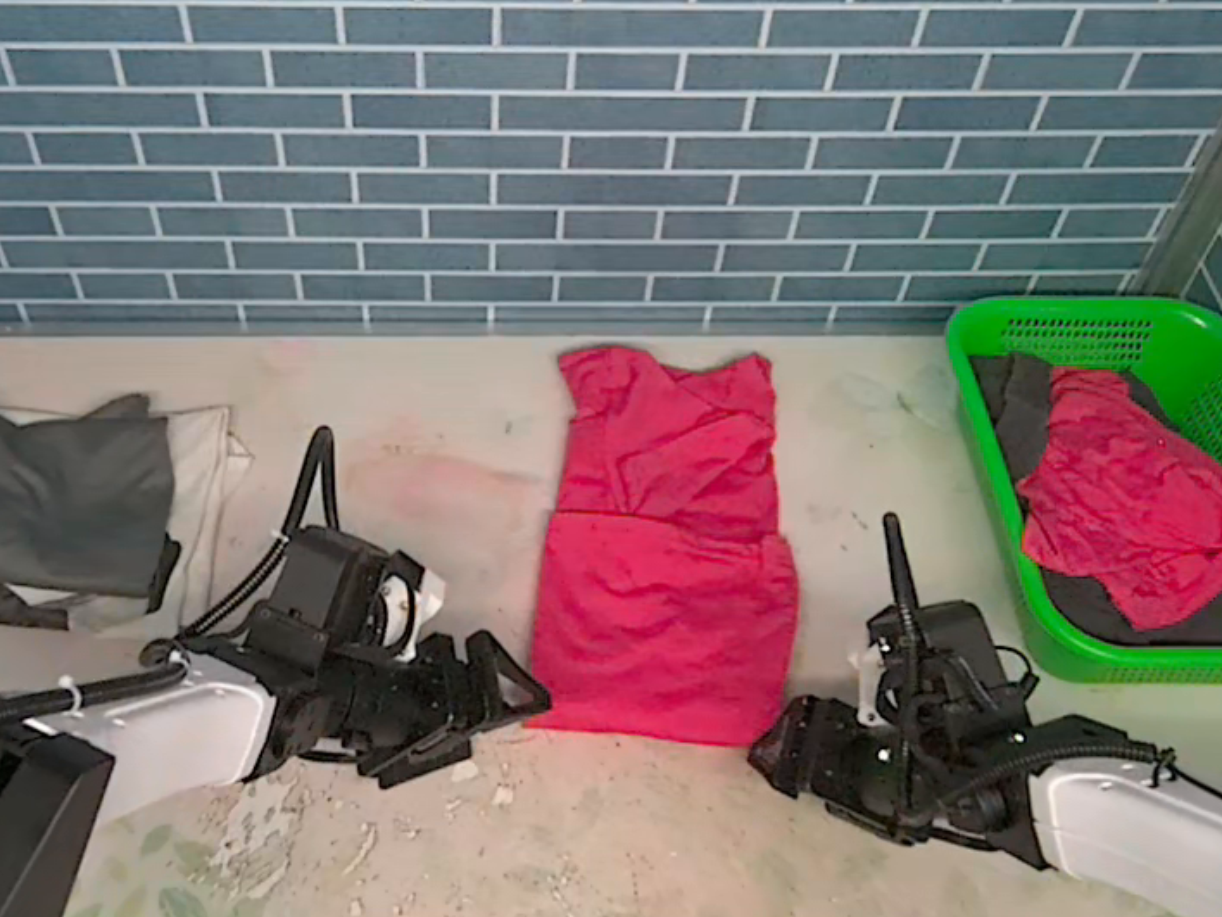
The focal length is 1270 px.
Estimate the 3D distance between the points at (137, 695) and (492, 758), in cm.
42.5
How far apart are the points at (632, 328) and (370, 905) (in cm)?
62.7
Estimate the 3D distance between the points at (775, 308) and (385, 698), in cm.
63.9
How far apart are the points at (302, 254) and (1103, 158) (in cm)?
72.5
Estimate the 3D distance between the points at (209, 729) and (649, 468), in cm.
55.2
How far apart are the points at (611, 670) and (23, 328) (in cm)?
69.8
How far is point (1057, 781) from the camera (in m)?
0.632
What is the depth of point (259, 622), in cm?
76.3
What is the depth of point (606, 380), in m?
1.156
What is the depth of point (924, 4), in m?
1.011
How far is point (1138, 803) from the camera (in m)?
0.592
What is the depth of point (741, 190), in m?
1.143
